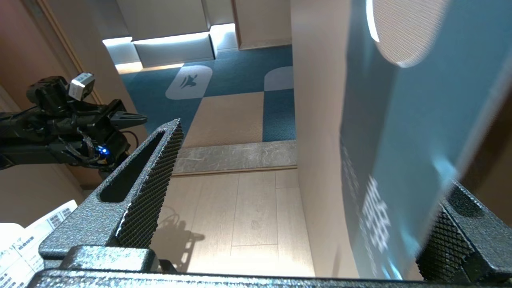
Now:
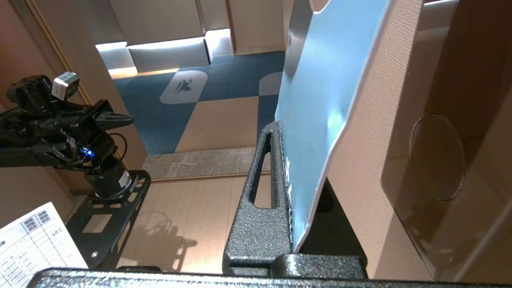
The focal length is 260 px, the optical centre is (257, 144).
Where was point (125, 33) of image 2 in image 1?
[130, 28]
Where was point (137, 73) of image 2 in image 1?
[142, 68]
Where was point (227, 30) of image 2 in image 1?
[232, 25]
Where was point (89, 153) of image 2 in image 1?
[104, 151]
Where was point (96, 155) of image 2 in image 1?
[110, 153]
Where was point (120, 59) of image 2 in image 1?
[126, 54]
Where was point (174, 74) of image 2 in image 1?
[179, 69]
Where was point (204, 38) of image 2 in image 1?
[209, 33]
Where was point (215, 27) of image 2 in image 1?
[220, 22]
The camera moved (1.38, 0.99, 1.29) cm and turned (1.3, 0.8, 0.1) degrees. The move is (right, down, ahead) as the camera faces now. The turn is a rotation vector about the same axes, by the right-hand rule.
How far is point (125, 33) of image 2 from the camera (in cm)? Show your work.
Match in image 1: (130, 28)
Lens distortion: small
Corrected for the turn = (130, 28) rotated by (-1.3, -0.8, -0.1) degrees = (127, 34)
Disparity in x = 127 − 125 = 2 px, too small to triangulate
Depth by eye ≈ 279.5 cm
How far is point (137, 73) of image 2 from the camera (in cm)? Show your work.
Match in image 1: (142, 68)
Lens distortion: small
Corrected for the turn = (142, 68) rotated by (-1.3, -0.8, -0.1) degrees = (138, 74)
Disparity in x = 138 − 137 = 1 px, too small to triangulate
Depth by eye ≈ 306.1 cm
